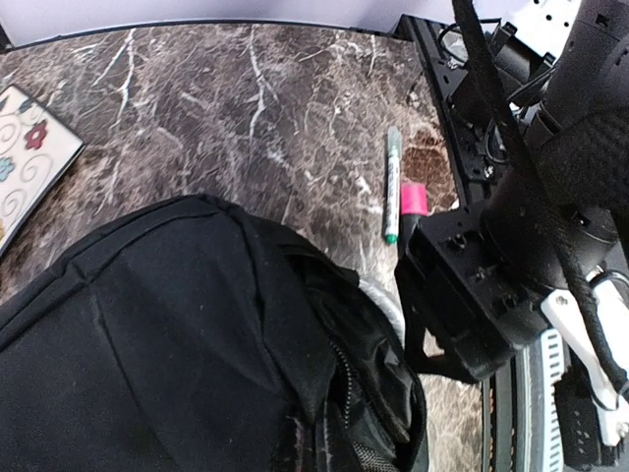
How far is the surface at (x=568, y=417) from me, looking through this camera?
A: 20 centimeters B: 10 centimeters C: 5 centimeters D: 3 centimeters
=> B: 10 centimeters
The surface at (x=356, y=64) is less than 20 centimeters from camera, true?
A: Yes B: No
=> B: No
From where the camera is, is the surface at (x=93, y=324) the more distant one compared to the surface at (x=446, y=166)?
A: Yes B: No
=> B: No
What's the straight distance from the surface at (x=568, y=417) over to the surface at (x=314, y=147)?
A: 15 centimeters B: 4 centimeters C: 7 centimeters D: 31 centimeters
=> D: 31 centimeters
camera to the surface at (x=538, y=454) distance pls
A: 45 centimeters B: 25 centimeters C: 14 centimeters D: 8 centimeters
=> B: 25 centimeters
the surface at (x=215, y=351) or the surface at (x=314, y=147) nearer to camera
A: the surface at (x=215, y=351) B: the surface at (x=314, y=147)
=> A: the surface at (x=215, y=351)
